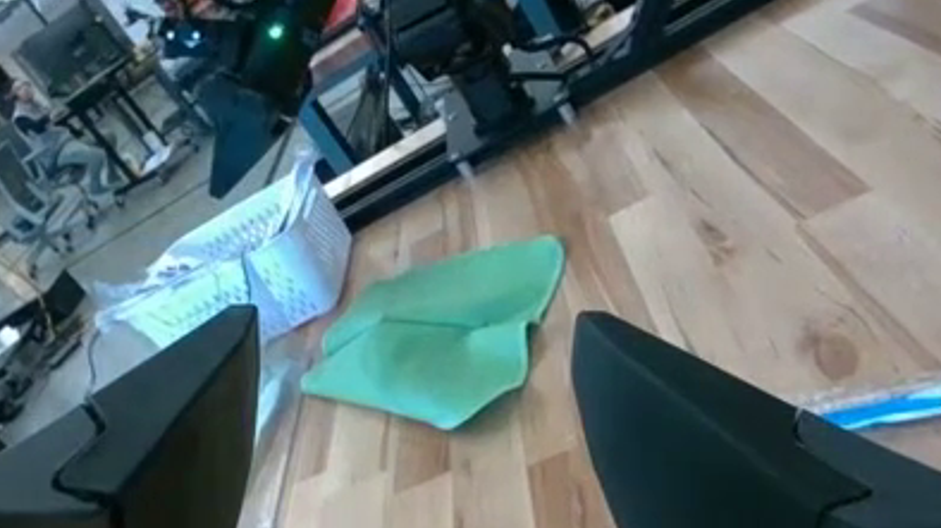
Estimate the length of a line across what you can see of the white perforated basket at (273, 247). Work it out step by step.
Real span: about 20.8 cm
Edges: (150, 338), (343, 220)
Span in pixels = sqrt((343 - 150)^2 + (338 - 220)^2) = 226 px
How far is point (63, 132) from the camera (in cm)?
524.8
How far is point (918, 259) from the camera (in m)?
0.358
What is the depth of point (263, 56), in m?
0.544
